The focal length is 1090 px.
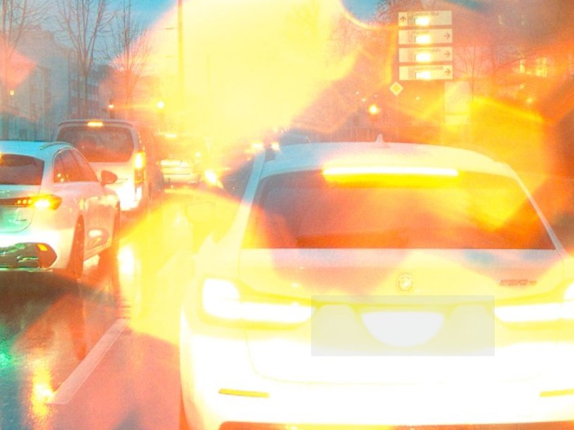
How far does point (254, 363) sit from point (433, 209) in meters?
0.90

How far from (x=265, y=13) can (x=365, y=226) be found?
105 feet

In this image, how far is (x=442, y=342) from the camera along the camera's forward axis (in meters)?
4.24

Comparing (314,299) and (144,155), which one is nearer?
(314,299)

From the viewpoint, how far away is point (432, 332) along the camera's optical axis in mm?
4253

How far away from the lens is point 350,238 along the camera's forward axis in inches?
168

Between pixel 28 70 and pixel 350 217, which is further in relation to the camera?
pixel 28 70

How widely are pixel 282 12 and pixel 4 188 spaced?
85.4ft

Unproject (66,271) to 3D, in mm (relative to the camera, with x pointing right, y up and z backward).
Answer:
(-2119, -511, -10591)

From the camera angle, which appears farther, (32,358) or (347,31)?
(347,31)

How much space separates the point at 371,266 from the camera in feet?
13.9

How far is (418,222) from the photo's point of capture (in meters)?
4.29

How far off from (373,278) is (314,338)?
0.32m

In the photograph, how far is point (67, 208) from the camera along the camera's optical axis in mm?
10807

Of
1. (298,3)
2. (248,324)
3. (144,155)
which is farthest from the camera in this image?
(298,3)

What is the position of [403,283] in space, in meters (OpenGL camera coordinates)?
(0.45, -0.25, -4.25)

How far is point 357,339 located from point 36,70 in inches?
277

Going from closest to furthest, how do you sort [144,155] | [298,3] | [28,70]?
[28,70] < [144,155] < [298,3]

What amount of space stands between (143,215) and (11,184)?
8.20m

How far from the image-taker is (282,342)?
14.0 feet

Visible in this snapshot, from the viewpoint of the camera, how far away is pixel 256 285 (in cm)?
425

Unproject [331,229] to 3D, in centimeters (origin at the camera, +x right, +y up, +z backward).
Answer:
(18, -6, -427)

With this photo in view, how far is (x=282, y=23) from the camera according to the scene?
35.9 metres
